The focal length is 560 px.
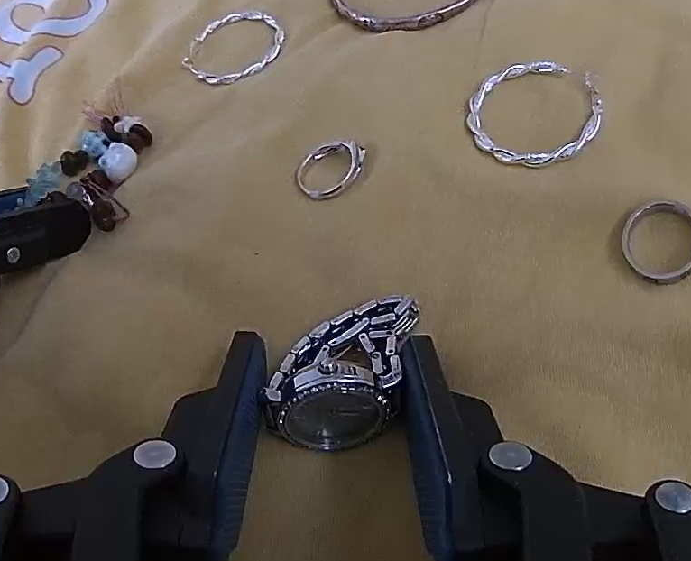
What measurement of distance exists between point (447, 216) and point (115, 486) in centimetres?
9.9

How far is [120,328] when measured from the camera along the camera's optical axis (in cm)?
13.9

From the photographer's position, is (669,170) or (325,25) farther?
(325,25)

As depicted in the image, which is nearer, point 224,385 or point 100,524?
point 100,524

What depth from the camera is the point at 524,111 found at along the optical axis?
0.484 ft

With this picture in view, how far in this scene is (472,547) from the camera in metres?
0.066

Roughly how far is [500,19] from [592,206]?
0.275 feet

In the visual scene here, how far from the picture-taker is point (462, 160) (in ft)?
0.476

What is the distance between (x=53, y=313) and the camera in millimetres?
146

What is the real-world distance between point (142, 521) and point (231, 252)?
0.090m

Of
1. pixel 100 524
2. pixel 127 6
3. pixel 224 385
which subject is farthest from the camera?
pixel 127 6

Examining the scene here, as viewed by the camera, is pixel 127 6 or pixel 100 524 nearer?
pixel 100 524

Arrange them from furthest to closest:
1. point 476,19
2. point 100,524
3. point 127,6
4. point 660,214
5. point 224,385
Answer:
point 127,6 > point 476,19 > point 660,214 > point 224,385 > point 100,524

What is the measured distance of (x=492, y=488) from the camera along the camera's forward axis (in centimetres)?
7.5

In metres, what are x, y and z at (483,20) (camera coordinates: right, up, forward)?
(0.048, 0.088, 0.173)

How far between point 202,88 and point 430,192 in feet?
0.327

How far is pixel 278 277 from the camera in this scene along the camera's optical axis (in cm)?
13.9

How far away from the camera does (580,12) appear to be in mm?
163

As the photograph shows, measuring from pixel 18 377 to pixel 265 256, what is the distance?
79mm

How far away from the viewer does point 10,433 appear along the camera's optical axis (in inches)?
4.97

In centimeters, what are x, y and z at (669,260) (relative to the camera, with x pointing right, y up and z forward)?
(7.5, 0.3, 11.5)

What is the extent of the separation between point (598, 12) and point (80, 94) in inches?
8.08

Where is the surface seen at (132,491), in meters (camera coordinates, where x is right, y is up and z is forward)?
(-0.029, -0.030, 0.069)
